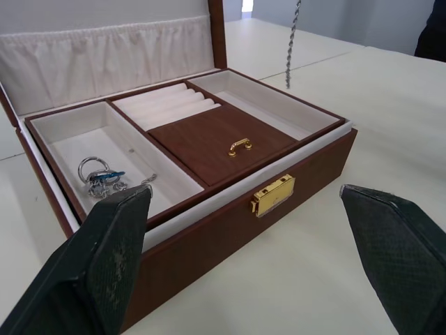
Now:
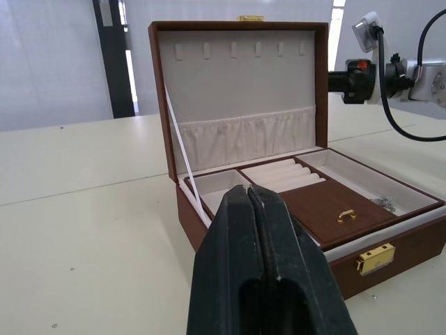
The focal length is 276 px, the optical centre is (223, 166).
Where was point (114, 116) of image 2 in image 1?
out of view
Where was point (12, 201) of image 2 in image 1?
out of view
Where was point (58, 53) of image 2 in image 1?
out of view
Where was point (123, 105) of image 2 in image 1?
out of view
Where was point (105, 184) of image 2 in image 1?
out of view
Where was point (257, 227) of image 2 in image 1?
on the gripper
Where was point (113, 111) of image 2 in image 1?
out of view
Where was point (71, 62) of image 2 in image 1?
out of view
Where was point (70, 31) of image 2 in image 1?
out of view
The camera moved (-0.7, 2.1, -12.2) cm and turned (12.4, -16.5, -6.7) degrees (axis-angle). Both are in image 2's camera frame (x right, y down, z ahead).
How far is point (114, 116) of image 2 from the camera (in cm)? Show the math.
Match in image 1: out of view, so can't triangulate
Depth: about 91.3 cm
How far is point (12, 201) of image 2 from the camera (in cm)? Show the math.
Match in image 1: out of view, so can't triangulate
Depth: about 36.4 cm
